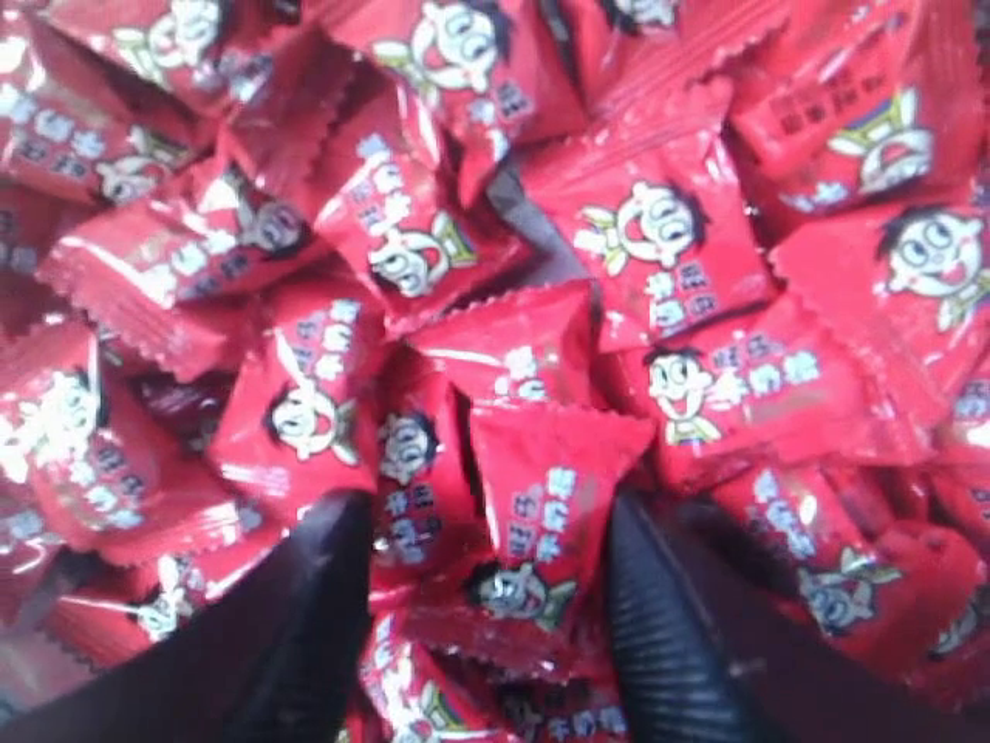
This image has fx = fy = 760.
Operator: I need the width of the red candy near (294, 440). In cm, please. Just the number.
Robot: 2.2
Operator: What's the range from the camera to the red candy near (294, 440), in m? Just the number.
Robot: 0.114
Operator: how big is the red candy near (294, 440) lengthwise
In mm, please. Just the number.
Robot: 39
